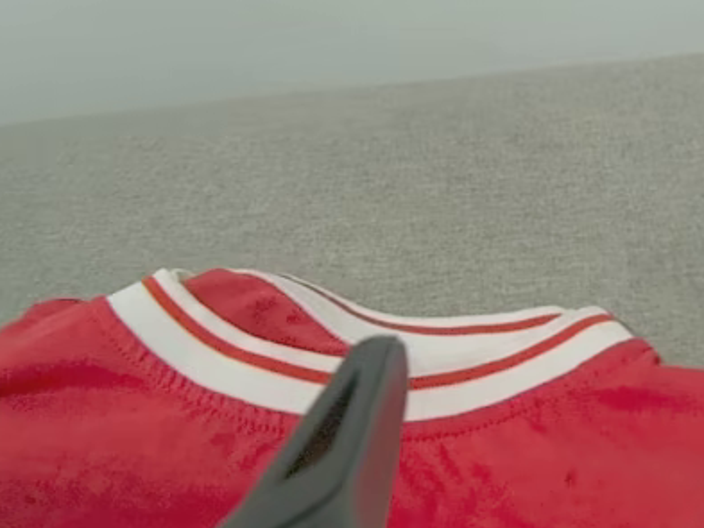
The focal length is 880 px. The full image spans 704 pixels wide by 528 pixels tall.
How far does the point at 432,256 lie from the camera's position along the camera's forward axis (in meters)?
0.317

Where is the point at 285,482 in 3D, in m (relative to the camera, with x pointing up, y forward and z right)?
(-0.021, 0.088, -0.006)

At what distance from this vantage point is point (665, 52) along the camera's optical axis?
588 millimetres

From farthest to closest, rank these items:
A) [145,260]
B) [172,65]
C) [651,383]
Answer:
[172,65], [145,260], [651,383]

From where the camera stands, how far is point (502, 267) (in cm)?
30.2

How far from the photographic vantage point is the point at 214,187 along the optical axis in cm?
39.6

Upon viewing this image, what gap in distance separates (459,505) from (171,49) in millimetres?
506

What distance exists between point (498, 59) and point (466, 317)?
0.372m

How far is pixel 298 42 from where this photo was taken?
63.4cm

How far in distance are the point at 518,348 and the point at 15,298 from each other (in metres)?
0.199

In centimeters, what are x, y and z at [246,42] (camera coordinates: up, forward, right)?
(15.2, 64.2, -6.8)

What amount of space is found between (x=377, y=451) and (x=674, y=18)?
1.836 feet

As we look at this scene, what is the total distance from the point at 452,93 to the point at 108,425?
263mm

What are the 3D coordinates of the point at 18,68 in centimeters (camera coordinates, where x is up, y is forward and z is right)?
(13.5, 68.5, -22.5)

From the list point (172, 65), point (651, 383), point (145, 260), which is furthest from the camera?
point (172, 65)

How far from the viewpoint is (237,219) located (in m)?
0.368

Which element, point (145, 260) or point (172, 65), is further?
point (172, 65)

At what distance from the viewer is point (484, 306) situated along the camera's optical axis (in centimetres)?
28.8

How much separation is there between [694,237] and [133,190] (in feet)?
0.793

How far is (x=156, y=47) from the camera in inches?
25.81

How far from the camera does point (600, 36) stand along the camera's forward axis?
1.943ft
